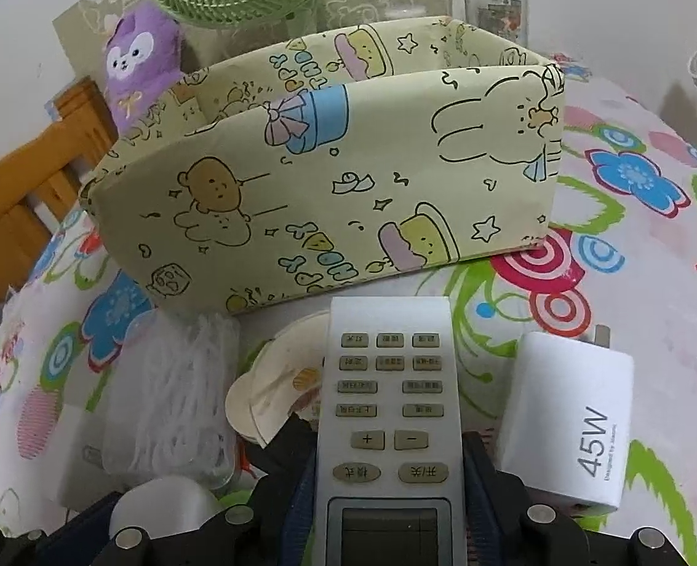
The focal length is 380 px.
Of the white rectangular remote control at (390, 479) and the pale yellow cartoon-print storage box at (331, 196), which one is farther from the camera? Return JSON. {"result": "pale yellow cartoon-print storage box"}
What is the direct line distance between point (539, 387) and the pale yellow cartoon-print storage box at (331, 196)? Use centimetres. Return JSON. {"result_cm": 10.0}
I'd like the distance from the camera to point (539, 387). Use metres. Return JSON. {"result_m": 0.108}
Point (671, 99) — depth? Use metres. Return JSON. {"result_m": 0.491}
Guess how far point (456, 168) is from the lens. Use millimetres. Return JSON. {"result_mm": 139}
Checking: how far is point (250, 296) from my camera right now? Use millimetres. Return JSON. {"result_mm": 180}
